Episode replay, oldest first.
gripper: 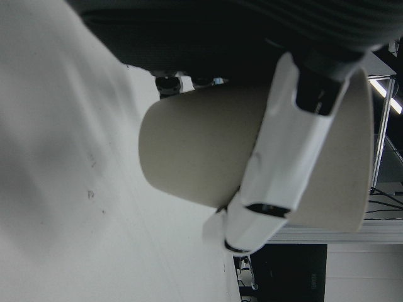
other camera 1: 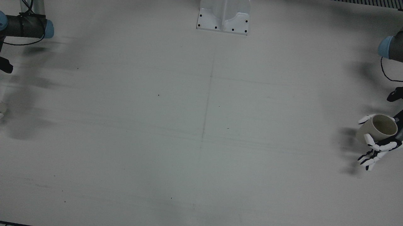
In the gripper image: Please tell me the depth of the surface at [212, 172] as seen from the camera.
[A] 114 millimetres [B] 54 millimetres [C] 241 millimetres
A
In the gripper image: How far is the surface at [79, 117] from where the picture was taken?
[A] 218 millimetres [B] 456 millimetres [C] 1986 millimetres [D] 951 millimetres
A
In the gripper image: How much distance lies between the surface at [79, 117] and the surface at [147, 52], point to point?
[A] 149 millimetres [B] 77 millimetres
A
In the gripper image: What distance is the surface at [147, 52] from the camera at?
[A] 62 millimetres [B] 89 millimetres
B
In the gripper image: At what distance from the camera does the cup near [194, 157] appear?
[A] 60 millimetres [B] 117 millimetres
B
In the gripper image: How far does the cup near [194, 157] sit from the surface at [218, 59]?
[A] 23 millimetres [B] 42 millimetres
B
